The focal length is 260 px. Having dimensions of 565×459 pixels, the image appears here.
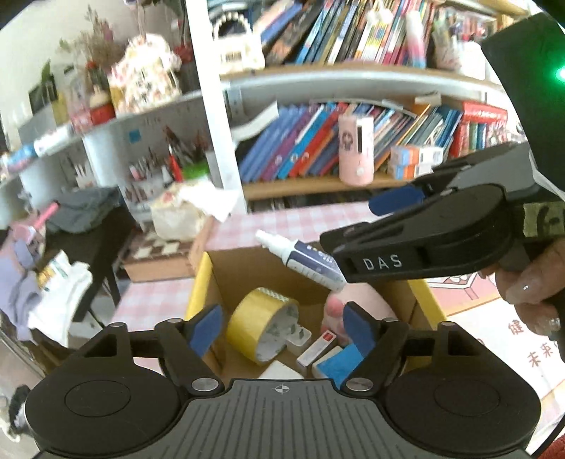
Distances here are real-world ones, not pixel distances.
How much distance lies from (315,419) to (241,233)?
528 millimetres

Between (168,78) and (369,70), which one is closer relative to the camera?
(168,78)

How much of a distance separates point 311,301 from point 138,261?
327 mm

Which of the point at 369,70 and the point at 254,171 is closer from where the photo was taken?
the point at 369,70

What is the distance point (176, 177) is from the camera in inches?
23.70

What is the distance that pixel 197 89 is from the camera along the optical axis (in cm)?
52.2

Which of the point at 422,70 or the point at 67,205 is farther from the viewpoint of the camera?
the point at 67,205

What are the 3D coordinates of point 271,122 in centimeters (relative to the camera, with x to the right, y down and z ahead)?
(-3.1, -30.0, 60.1)

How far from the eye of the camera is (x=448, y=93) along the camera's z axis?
0.672 meters

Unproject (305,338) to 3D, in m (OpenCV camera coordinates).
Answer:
(0.026, 0.114, 0.305)

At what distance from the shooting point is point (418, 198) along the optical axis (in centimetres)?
17.2

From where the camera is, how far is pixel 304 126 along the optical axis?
60.5cm

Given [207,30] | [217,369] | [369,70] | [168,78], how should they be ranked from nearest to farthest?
[217,369] < [207,30] < [168,78] < [369,70]

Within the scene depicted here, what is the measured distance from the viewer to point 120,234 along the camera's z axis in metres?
0.623

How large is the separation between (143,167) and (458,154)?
0.975 m

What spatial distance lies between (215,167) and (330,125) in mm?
306

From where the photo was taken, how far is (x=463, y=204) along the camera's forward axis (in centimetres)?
8.9

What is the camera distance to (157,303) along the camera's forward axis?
0.414 metres

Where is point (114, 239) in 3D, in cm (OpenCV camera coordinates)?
(-45.0, -1.2, 59.8)

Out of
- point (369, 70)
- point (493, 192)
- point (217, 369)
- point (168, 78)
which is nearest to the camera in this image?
point (493, 192)

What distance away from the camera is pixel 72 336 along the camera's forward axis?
99.1cm

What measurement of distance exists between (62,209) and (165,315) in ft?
1.866

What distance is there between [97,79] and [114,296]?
681 millimetres
